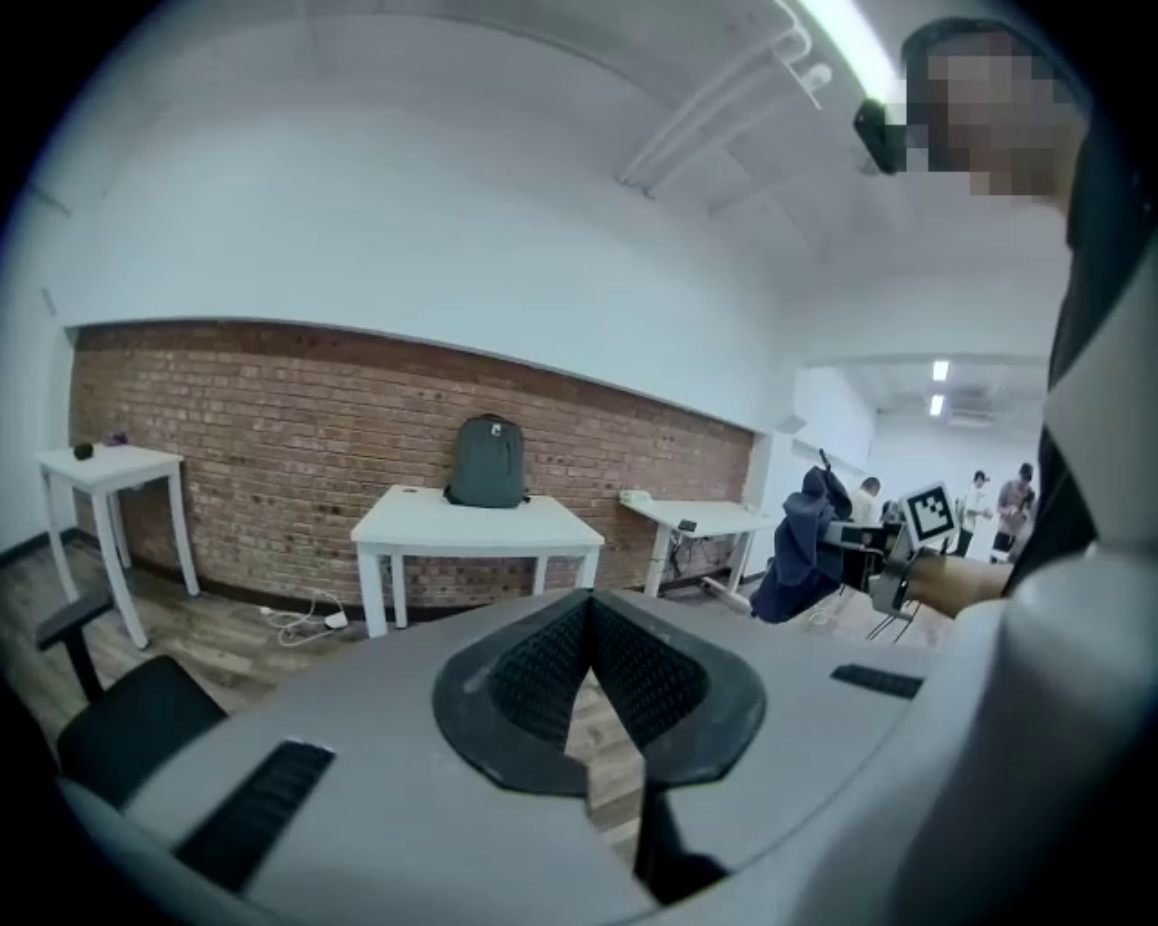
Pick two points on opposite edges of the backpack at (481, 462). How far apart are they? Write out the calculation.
Physical span: about 29.2 cm
Endpoints: (453, 462), (523, 462)
Span in the image = 523 - 453 = 70 px
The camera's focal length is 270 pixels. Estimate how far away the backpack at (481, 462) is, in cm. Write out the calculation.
Depth = focal length * physical span / span in the image = 270 * 29.2 / 70 = 112.6 cm
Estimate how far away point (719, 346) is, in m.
1.73
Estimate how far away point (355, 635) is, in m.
0.95
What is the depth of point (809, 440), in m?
2.45
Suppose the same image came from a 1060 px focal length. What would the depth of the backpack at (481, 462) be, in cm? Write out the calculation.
Depth = focal length * physical span / span in the image = 1060 * 29.2 / 70 = 442.2 cm
